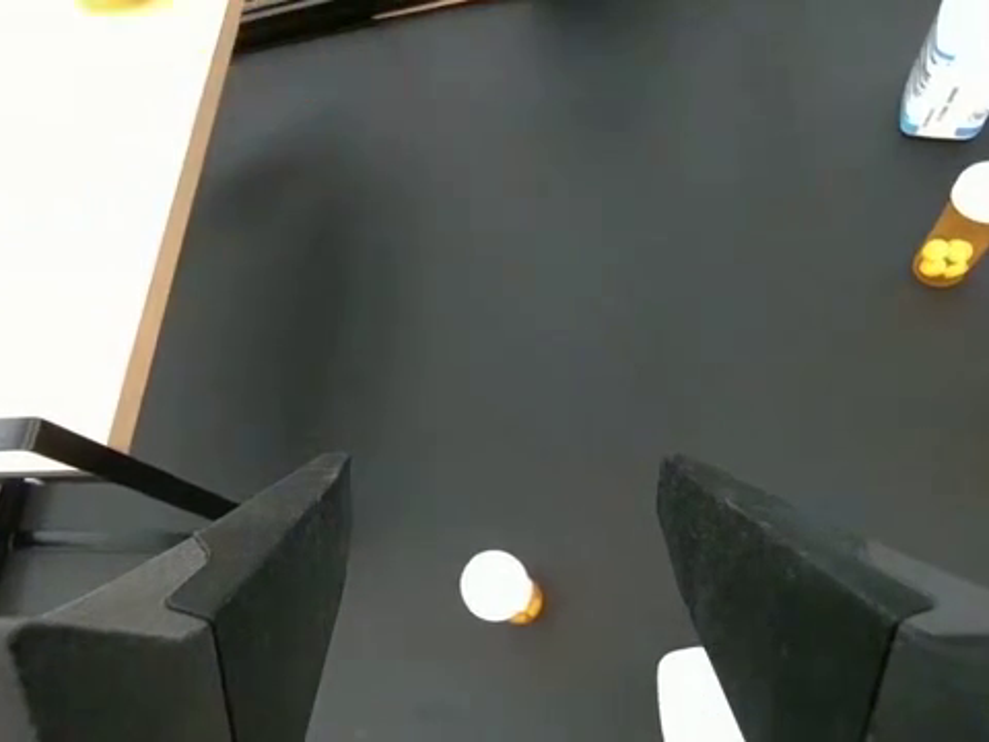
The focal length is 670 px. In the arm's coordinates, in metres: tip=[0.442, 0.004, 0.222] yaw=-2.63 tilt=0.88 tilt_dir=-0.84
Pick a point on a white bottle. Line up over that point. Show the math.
White bottle: pixel (983, 29)
Going straight down, the gripper lands at: (591, 651)
Offset right in the image ≈ 0.204 m
Offset up in the image ≈ 0.245 m
Image right, in the arm's axes = (cos(yaw), sin(yaw)) = (cos(-2.63), sin(-2.63)) = (-0.872, -0.490)
Image up, in the arm's axes = (-sin(yaw), cos(yaw)) = (0.490, -0.872)
Move = offset right × image right + offset up × image up = 0.204 × (-0.872, -0.490) + 0.245 × (0.490, -0.872) = (-0.058, -0.314) m
Target = tip + move = (0.442, 0.004) + (-0.058, -0.314) = (0.384, -0.310) m
Length of the move = √((-0.058)² + (-0.314)²) = 0.319 m
Lined up to begin with (within 0.02 m)? 0.319 ≥ 0.02, so no
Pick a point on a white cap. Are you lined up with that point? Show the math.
White cap: pixel (493, 580)
Going straight down, the gripper lands at: (591, 651)
Offset right in the image ≈ -0.033 m
Offset up in the image ≈ 0.022 m
Image right, in the arm's axes = (cos(yaw), sin(yaw)) = (cos(-2.63), sin(-2.63)) = (-0.872, -0.490)
Image up, in the arm's axes = (-sin(yaw), cos(yaw)) = (0.490, -0.872)
Move = offset right × image right + offset up × image up = -0.033 × (-0.872, -0.490) + 0.022 × (0.490, -0.872) = (0.040, -0.003) m
Target = tip + move = (0.442, 0.004) + (0.040, -0.003) = (0.482, 0.001) m
Length of the move = √(0.040² + (-0.003)²) = 0.040 m
Lined up (within 0.02 m)? 0.040 ≥ 0.02, so no
